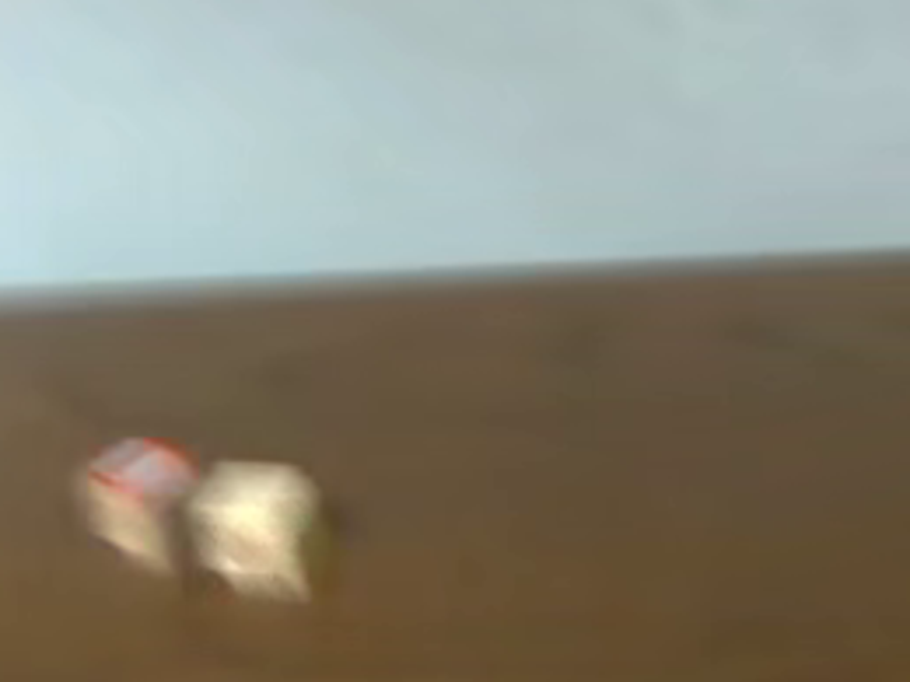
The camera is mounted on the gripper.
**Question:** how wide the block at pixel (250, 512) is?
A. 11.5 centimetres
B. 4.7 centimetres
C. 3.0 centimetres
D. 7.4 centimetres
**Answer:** B

